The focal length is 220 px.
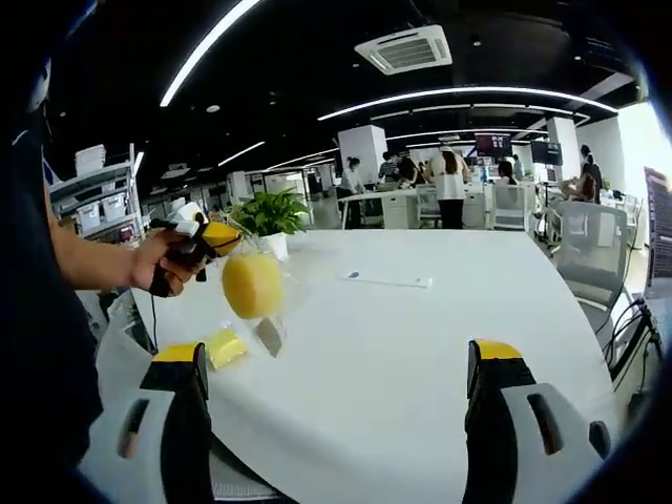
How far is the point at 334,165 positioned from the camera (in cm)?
615.2

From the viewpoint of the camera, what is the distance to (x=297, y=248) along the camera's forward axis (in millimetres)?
1145

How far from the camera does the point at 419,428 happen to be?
0.205 m

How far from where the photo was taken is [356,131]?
5445 mm

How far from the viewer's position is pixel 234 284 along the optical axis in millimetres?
225

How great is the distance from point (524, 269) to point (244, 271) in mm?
747

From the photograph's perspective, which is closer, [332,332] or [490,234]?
[332,332]

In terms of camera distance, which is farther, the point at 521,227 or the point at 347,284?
the point at 521,227

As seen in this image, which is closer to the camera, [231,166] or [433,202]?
[433,202]

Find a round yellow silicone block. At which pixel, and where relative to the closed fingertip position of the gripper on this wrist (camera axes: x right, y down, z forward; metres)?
(252, 286), offset (-0.102, -0.014, 0.094)

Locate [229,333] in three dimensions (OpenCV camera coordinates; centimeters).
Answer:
(-23.7, 18.8, 41.9)

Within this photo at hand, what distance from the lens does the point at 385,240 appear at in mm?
1029

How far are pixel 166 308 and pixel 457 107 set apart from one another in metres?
5.837

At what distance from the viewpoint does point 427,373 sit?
29.8cm

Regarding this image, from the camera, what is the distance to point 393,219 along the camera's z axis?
128.78 inches

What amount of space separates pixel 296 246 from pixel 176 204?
2.918ft

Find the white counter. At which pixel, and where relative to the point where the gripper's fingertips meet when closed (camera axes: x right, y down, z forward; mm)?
[420, 348], offset (142, 131, 232)

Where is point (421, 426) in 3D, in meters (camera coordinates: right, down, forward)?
(0.112, 0.240, 0.207)

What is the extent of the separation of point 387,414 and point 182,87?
3522 millimetres
